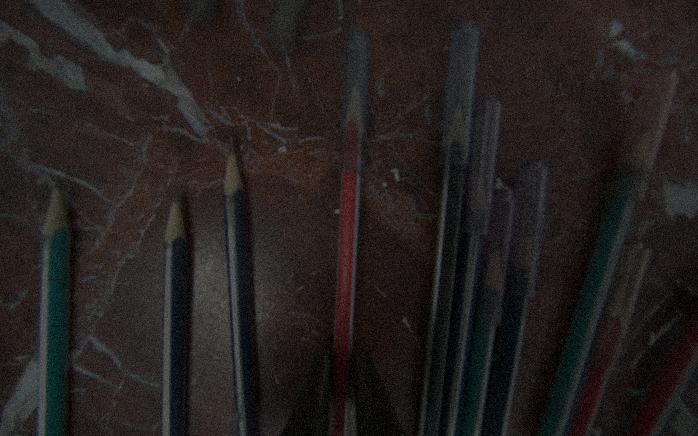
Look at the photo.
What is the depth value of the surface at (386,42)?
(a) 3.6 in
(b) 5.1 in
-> (a)
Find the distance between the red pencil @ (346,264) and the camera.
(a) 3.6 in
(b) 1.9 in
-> (a)
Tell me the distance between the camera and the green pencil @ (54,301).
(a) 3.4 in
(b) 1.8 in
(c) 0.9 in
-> (a)
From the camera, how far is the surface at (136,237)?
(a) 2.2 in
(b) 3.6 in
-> (b)
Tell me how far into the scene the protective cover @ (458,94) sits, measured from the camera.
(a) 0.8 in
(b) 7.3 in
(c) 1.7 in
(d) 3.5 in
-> (d)
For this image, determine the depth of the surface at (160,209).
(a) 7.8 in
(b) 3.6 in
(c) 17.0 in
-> (b)
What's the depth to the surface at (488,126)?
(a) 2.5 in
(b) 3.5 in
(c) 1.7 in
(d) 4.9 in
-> (b)
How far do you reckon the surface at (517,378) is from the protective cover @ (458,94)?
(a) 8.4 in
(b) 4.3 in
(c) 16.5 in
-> (b)
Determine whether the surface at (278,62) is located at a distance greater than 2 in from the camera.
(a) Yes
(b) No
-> (a)
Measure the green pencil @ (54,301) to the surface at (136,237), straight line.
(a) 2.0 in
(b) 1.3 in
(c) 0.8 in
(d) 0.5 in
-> (b)
